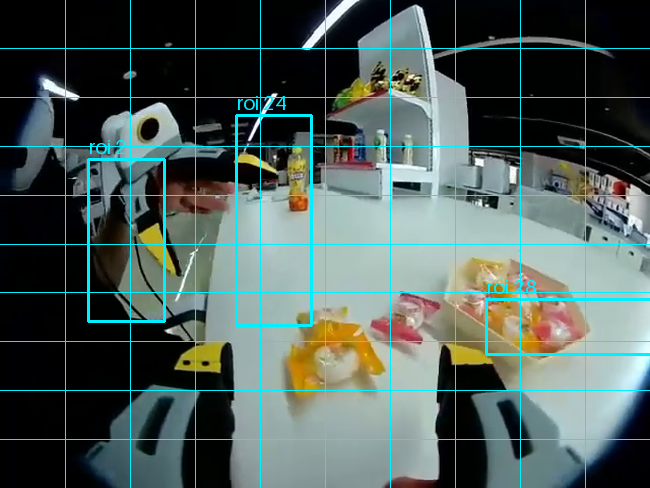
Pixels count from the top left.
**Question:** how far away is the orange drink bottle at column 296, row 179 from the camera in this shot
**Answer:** 26.4 in.

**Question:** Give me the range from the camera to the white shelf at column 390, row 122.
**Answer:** 43.7 in.

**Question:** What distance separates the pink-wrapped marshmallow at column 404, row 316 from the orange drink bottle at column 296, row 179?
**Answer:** 23.6 in.

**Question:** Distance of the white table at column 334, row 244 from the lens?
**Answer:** 16.3 in.

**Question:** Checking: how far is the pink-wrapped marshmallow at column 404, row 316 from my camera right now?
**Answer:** 6.9 in.

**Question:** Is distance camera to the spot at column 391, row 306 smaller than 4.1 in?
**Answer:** No.

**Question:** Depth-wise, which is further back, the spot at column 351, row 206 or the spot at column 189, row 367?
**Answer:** The spot at column 351, row 206.

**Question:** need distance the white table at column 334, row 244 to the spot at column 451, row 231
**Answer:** 12.3 in.

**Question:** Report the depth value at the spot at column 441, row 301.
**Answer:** 9.0 in.

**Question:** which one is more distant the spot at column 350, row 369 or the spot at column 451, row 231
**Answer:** The spot at column 451, row 231.

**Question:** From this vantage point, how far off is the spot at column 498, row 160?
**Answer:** 66.8 in.

